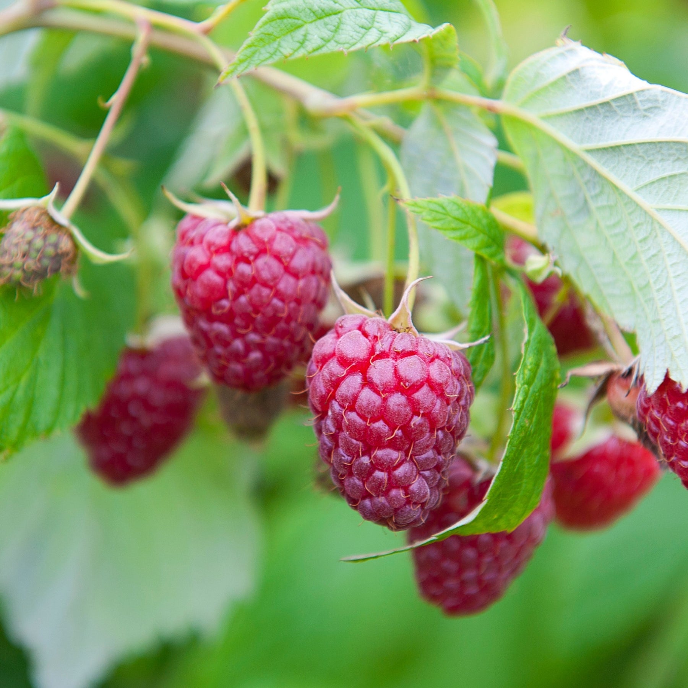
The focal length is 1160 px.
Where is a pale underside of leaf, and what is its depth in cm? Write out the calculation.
Position in the image: (448, 171)
Endpoints: (447, 105), (459, 309)
Size in the image = √((459 − 447)² + (309 − 105)²) = 204 px
Real size ≈ 2.7 cm
Depth = focal length × real size ÷ size in the image = 1160 × 2.7 ÷ 204 = 15.4 cm
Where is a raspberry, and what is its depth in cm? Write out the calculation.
Position in the image: (387, 416)
Endpoints: (370, 319), (405, 528)
Size in the image = √((405 − 370)² + (528 − 319)²) = 212 px
Real size ≈ 2.4 cm
Depth = focal length × real size ÷ size in the image = 1160 × 2.4 ÷ 212 = 13.1 cm
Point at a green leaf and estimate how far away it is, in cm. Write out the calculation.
Position in the image: (521, 441)
Endpoints: (481, 532), (552, 340)
Size in the image = √((552 − 481)² + (532 − 340)²) = 205 px
Real size ≈ 2.4 cm
Depth = focal length × real size ÷ size in the image = 1160 × 2.4 ÷ 205 = 13.6 cm
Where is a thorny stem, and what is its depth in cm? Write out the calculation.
Position in the image: (109, 122)
Endpoints: (68, 218), (149, 24)
Size in the image = √((149 − 68)² + (218 − 24)²) = 210 px
Real size ≈ 2.6 cm
Depth = focal length × real size ÷ size in the image = 1160 × 2.6 ÷ 210 = 14.4 cm
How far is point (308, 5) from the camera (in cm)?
13.3
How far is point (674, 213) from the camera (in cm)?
13.6
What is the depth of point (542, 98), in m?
0.146
